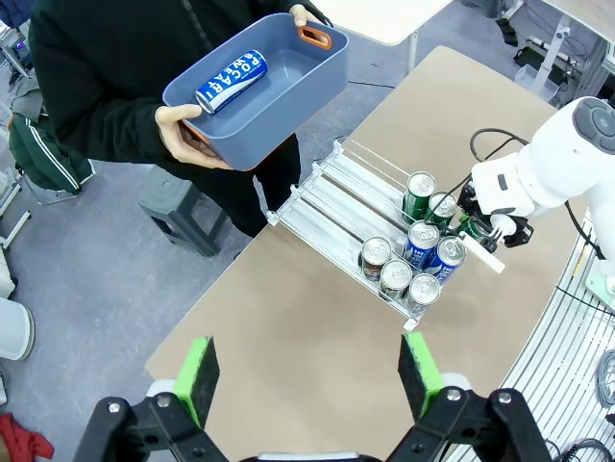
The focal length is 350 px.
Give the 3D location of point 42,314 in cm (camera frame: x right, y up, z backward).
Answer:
(-172.0, -52.6, -171.7)

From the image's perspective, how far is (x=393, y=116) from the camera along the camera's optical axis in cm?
81.6

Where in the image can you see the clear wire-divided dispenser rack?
[332, 192]

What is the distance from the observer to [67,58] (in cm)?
43.1

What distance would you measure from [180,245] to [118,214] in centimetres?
53.3

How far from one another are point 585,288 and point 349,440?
2.372ft

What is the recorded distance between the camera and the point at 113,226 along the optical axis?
1.881 meters

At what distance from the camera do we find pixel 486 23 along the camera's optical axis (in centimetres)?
217.3

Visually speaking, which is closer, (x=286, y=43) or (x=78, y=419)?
(x=286, y=43)

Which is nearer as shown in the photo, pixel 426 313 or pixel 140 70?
pixel 140 70

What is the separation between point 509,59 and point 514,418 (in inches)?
107.59

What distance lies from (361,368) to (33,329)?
216.6 cm

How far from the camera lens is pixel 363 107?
198.1cm

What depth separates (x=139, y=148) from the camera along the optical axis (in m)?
0.535

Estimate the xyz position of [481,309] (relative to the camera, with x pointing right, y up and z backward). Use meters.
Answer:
(0.347, -0.153, -0.621)

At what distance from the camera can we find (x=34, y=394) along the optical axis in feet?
4.953

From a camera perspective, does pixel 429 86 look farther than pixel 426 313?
Yes

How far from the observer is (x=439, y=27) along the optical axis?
7.165 feet
